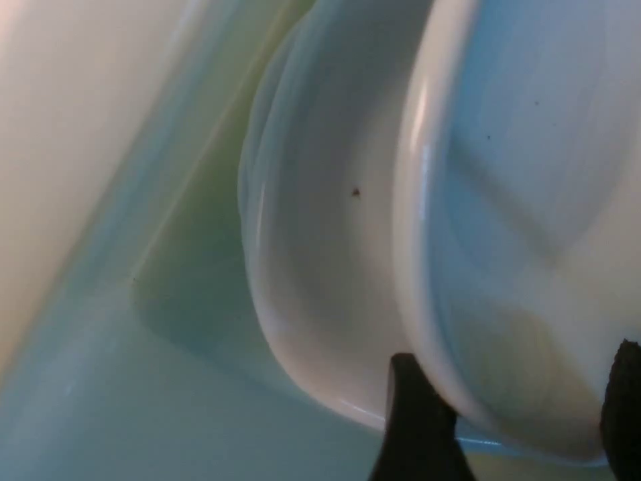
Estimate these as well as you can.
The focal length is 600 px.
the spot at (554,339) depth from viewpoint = 13.9cm
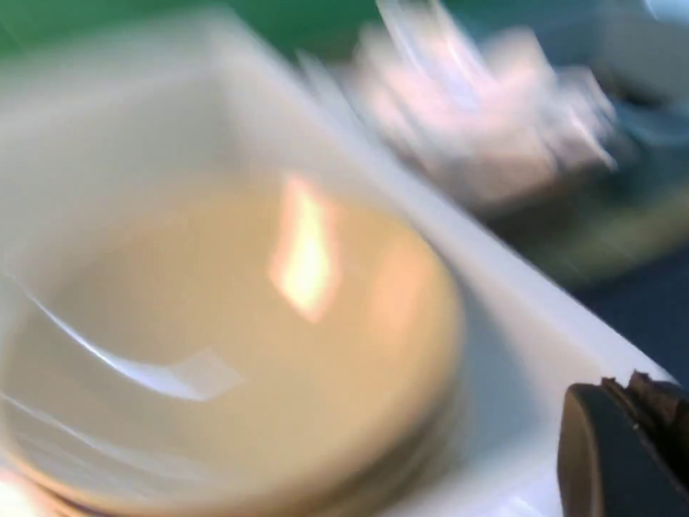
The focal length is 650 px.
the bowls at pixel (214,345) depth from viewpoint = 38.2cm
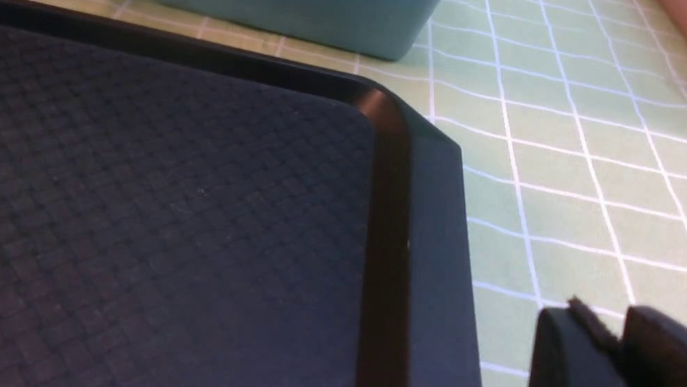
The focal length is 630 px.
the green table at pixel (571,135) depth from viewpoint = 37.7cm
